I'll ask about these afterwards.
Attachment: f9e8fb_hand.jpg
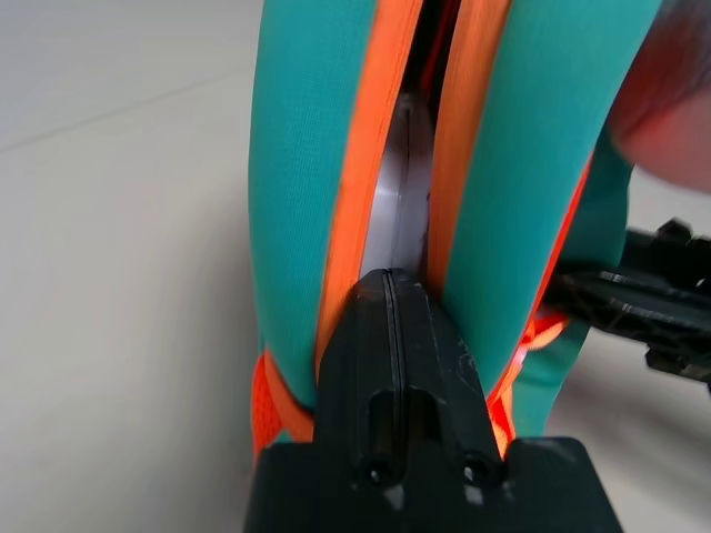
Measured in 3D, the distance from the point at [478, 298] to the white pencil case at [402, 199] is 3.7 cm.
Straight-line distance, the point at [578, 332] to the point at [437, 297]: 12.8 cm.
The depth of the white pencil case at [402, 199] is 11.8 cm.
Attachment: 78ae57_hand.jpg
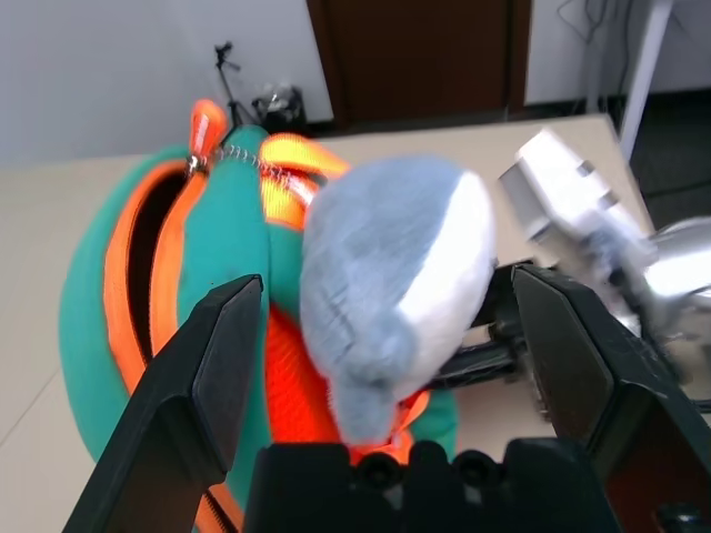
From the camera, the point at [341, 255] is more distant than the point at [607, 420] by 5.5 cm.
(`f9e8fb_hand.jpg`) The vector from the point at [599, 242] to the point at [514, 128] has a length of 11.1 cm.
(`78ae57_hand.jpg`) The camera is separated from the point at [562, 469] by 6.4 cm.
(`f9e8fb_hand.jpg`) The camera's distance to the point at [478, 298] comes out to 9.4 cm.
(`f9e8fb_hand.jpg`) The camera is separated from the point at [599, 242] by 16.9 cm.
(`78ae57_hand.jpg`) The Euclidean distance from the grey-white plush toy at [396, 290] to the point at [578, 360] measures 5.4 cm.
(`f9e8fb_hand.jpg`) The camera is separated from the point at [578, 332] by 19.7 cm.
